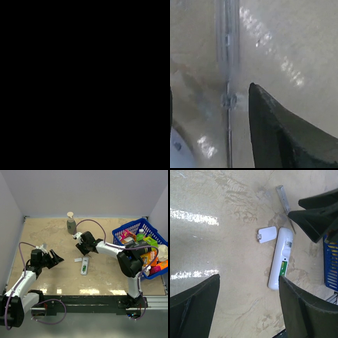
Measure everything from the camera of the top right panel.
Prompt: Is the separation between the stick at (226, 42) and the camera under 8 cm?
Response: no

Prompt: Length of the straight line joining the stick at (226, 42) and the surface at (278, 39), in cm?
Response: Somewhere around 3.1 cm.

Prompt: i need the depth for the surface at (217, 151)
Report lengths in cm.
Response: Its depth is about 19.6 cm.

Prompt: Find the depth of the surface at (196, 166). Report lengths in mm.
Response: Looks like 196 mm.

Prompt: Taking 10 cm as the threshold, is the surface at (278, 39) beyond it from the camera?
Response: yes

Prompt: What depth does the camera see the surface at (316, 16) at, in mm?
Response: 181 mm.

